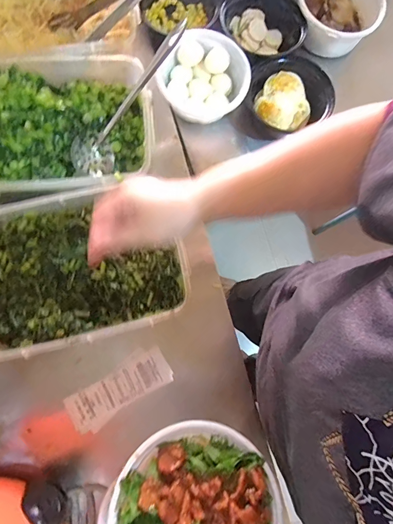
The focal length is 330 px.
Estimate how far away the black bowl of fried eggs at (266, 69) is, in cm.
66.5
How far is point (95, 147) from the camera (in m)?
0.506
